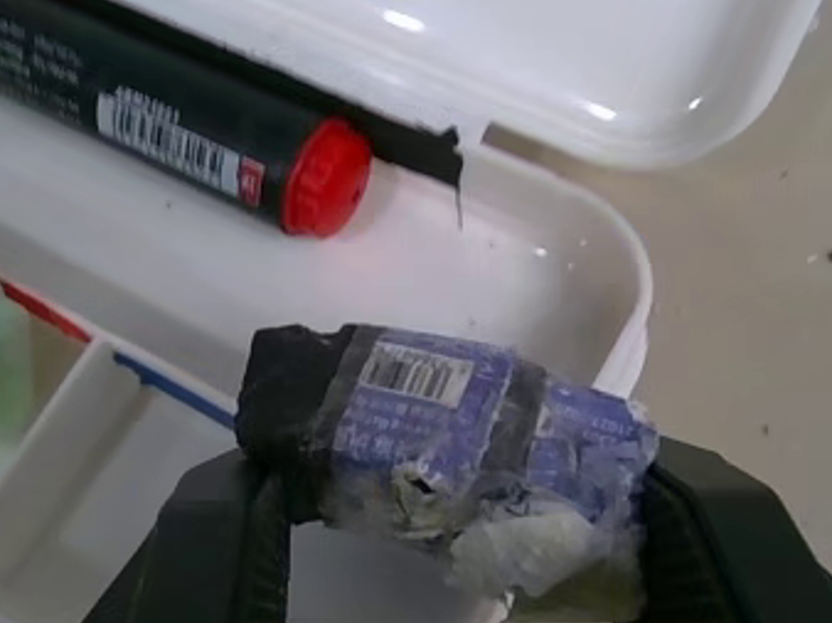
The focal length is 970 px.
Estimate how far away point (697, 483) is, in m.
0.079
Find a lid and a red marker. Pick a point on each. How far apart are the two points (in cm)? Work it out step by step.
Lid: pixel (579, 23), depth ≈ 14.7 cm
Red marker: pixel (289, 161), depth ≈ 13.5 cm
Gap across the image ≈ 4.9 cm
Depth gap = 14.7 − 13.5 = 1.2 cm
Distance = √(gap across the image² + depth gap²) = √(4.9² + 1.2²) = 5.0 cm
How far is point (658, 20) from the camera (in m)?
0.145
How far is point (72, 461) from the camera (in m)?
0.137
